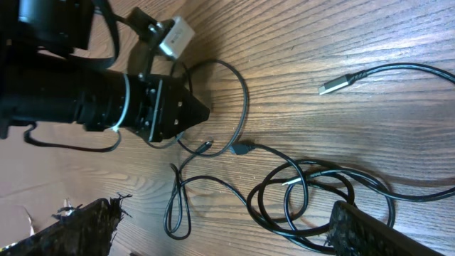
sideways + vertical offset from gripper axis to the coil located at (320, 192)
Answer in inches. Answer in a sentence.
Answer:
The sideways and vertical offset from the gripper's axis to the coil located at (320, 192) is 4.1 in right and 3.8 in down.
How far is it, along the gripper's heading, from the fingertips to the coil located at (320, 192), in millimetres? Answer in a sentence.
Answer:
The approach depth from the fingertips to the coil located at (320, 192) is about 127 mm.
